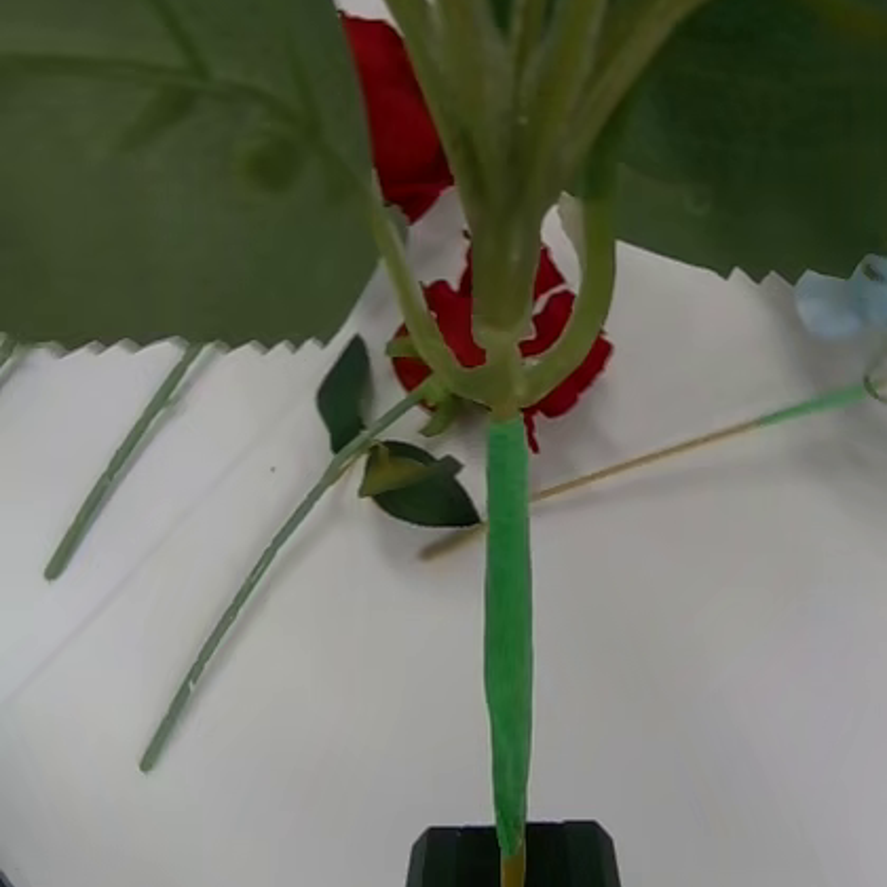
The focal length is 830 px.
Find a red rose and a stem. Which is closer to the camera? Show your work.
Red rose: pixel (410, 163), depth ≈ 34.3 cm
Stem: pixel (163, 398), depth ≈ 40.9 cm
Depths: 34.3 < 40.9
Closer to the camera: red rose
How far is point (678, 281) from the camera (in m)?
0.36
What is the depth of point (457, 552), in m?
0.38
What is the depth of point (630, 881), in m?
0.35
